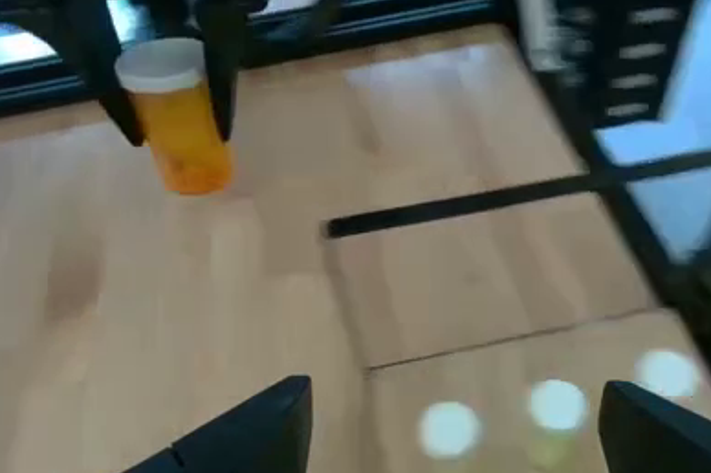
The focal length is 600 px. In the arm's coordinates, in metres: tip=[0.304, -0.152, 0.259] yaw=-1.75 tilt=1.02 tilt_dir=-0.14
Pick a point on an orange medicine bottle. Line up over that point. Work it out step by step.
Orange medicine bottle: pixel (184, 114)
Spot straight below the gripper: below the picture
Gap right in the picture: about -0.119 m
Gap up in the picture: about 0.192 m
Picture right, in the arm's axes = (cos(yaw), sin(yaw)) = (cos(-1.75), sin(-1.75)) = (-0.178, -0.984)
Picture up, in the arm's axes = (-sin(yaw), cos(yaw)) = (0.984, -0.178)
Move = gap right * picture right + gap up * picture up = -0.119 * (-0.178, -0.984) + 0.192 * (0.984, -0.178) = (0.210, 0.083) m
Goal = tip + move = (0.304, -0.152) + (0.210, 0.083) = (0.514, -0.069) m
Length of the move = sqrt(0.210^2 + 0.083^2) = 0.226 m
Lined up before the move (within 0.02 m)? 0.226 >= 0.02, so no
